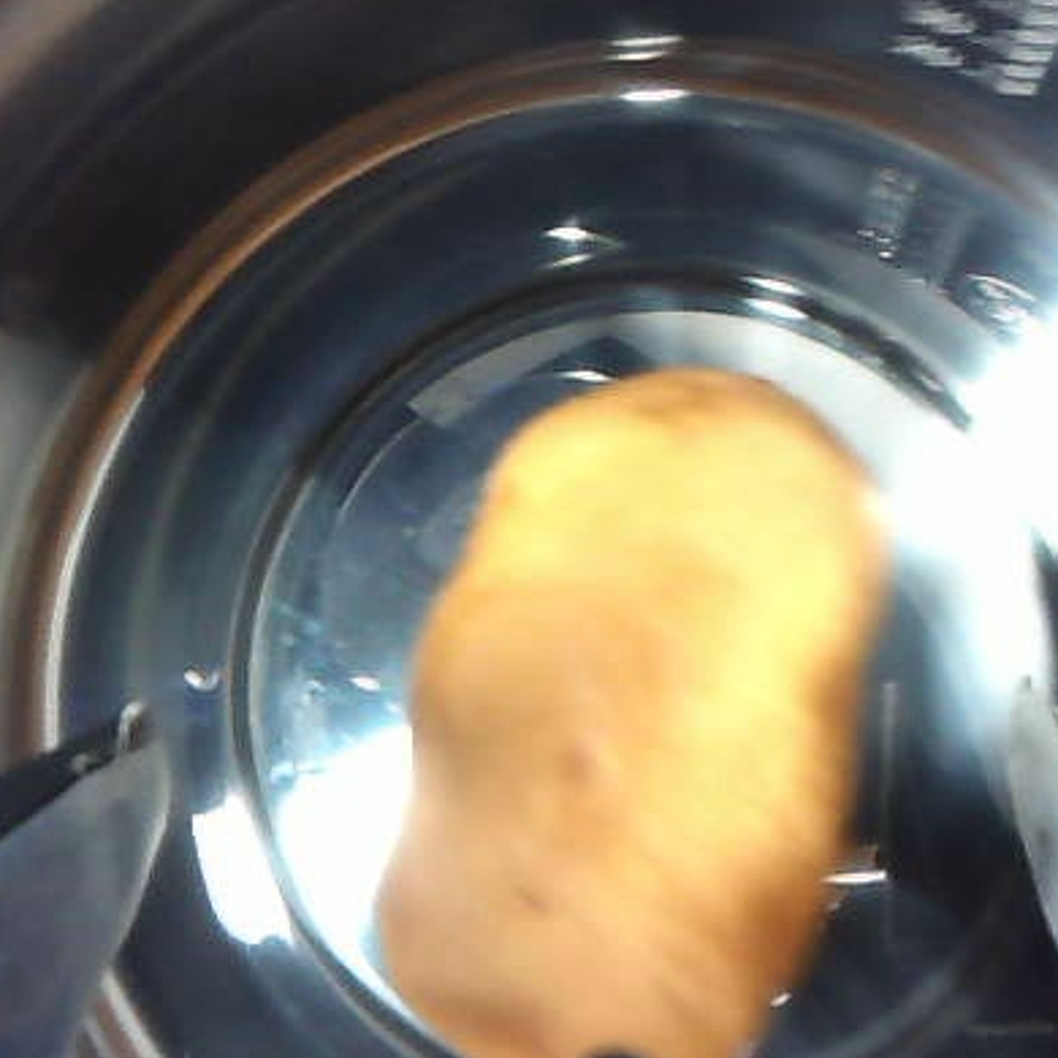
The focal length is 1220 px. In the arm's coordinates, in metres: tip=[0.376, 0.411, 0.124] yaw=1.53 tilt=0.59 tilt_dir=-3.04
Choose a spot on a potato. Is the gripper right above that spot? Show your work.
Potato: at (630, 728)
Going straight down, the gripper lands at: (595, 742)
Gap right in the picture ≈ 0.005 m
Gap up in the picture ≈ 0.002 m
Picture right, in the arm's axes = (cos(yaw), sin(yaw)) = (cos(1.53), sin(1.53)) = (0.041, 0.999)
Picture up, in the arm's axes = (-sin(yaw), cos(yaw)) = (-0.999, 0.041)
Move = gap right × picture right + gap up × picture up = 0.005 × (0.041, 0.999) + 0.002 × (-0.999, 0.041) = (-0.002, 0.005) m
Target = tip + move = (0.376, 0.411) + (-0.002, 0.005) = (0.374, 0.416) m
Length of the move = √((-0.002)² + 0.005²) = 0.005 m
Lined up (within 0.02 m)? 0.005 < 0.02, so yes
